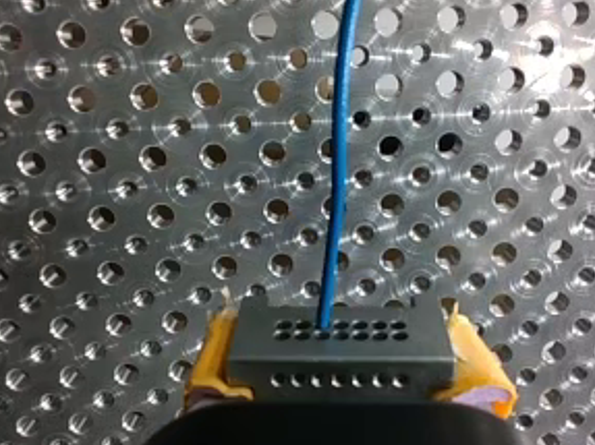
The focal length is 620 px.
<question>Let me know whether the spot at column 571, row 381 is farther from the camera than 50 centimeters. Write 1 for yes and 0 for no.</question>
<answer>0</answer>
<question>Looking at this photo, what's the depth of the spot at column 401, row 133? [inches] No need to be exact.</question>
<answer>Approx. 8 inches.</answer>
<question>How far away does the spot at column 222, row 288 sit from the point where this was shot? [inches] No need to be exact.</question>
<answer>Approx. 9 inches.</answer>
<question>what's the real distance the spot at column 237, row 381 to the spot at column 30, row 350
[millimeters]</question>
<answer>Approx. 144 millimeters.</answer>
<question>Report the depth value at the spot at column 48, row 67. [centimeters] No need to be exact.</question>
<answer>Approx. 21 centimeters.</answer>
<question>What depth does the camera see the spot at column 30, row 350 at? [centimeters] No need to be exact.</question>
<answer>Approx. 23 centimeters.</answer>
